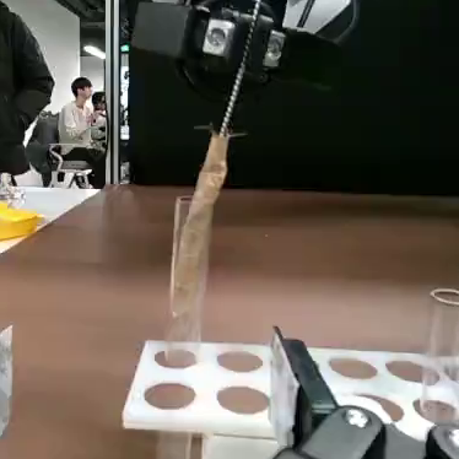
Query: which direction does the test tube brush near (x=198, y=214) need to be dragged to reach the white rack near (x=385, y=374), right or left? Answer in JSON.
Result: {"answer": "right"}
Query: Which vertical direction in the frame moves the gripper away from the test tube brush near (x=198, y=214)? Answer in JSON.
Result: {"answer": "down"}
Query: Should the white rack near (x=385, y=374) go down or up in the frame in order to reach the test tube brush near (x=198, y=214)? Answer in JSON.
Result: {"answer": "up"}
